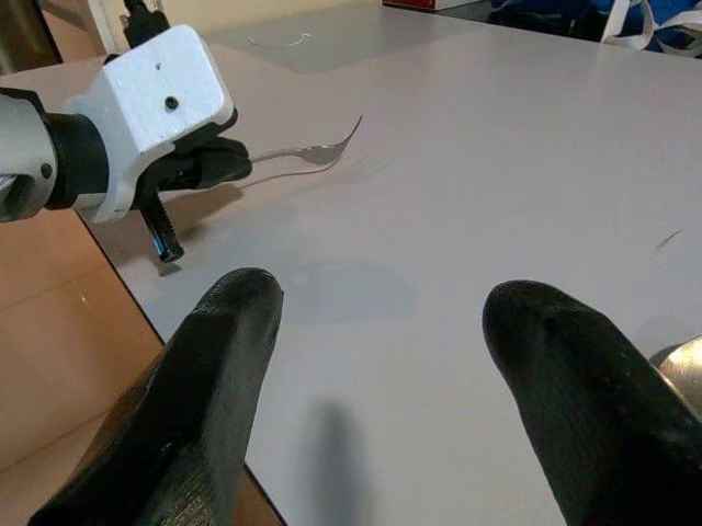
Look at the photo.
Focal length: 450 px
Q: What's the extra depth of the fork at (x=313, y=153) beyond the surface at (x=217, y=372) in inches? Answer in a sentence.
A: From the camera, the fork at (x=313, y=153) is more distant than the surface at (x=217, y=372) by 11.9 in.
Q: From this vantage point, how far off is the surface at (x=483, y=250) in inches? Answer in a sentence.
A: The surface at (x=483, y=250) appears at a camera distance of 10.3 in.
Q: depth of the surface at (x=519, y=236)
[inches] Answer in a sentence.
A: The surface at (x=519, y=236) has a depth from the camera of 10.6 in.
Q: I need to know which of the surface at (x=169, y=42) and the surface at (x=331, y=334) is farther from the camera. Answer in a sentence.
A: Checking the surface at (x=169, y=42) against the surface at (x=331, y=334), the farther from the camera turns out to be the surface at (x=331, y=334).
Q: What's the distance from my viewpoint to the surface at (x=41, y=167) in inches? Answer in a sentence.
A: The camera is separated from the surface at (x=41, y=167) by 7.3 in.
Q: Need depth of the surface at (x=185, y=112) from the camera. [inches] Answer in a sentence.
A: Measured from the camera, the surface at (x=185, y=112) is 7.3 in away.
